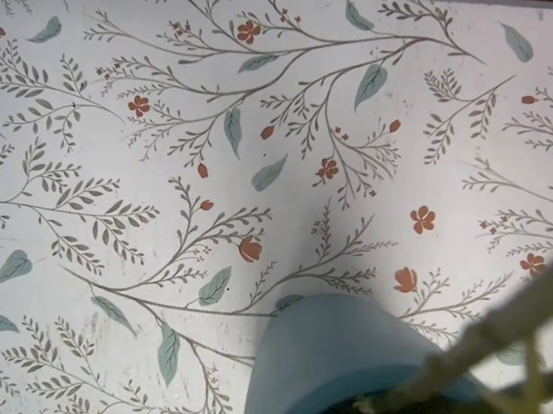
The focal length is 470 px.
distance camera to the spot at pixel column 271, row 146 (mm) = 337
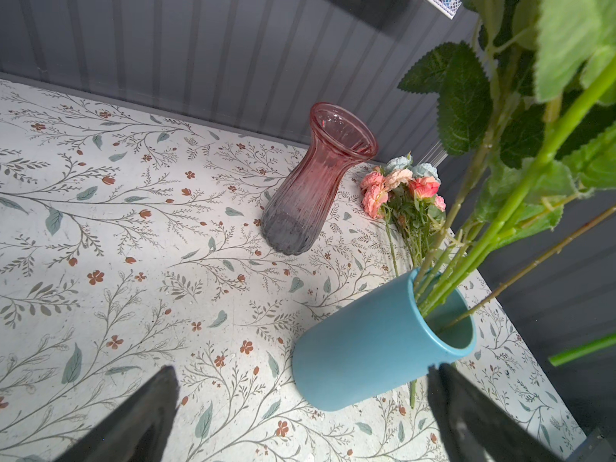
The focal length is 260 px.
distance camera to the spot at pixel column 558, row 174 (mm) = 105
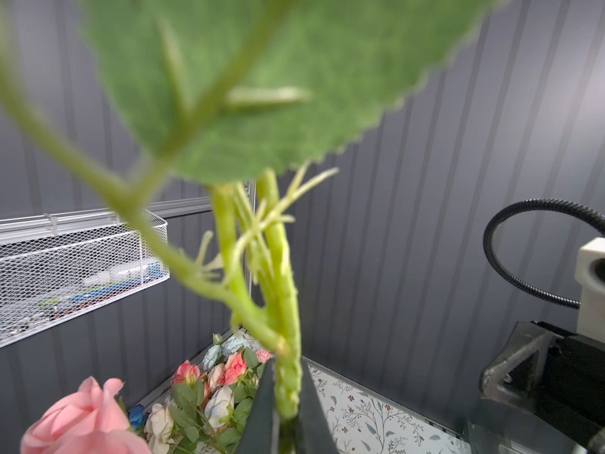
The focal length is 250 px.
distance camera to the spot at pixel column 428, row 277 (mm) = 670
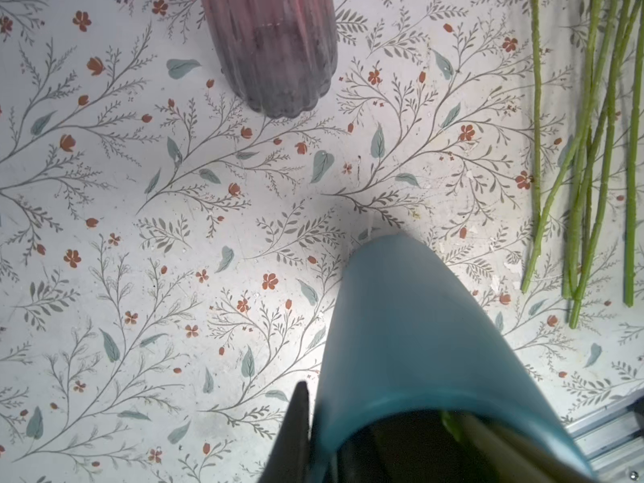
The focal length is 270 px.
distance camera to the spot at pixel column 181, row 304 (mm) = 277
